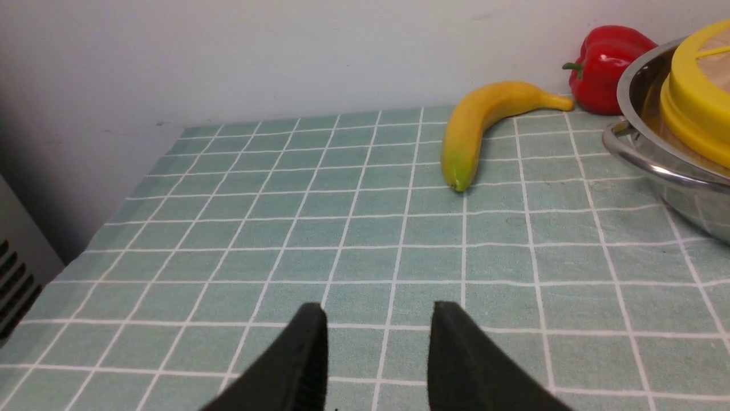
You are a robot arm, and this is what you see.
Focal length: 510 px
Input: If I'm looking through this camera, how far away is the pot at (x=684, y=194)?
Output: 0.318 m
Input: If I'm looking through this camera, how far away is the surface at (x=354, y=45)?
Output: 0.539 m
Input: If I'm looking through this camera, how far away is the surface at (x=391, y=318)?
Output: 0.325 m
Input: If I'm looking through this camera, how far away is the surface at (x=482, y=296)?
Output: 0.329 m
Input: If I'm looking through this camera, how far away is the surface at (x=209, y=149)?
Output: 0.564 m
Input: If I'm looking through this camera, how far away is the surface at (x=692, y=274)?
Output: 0.318 m
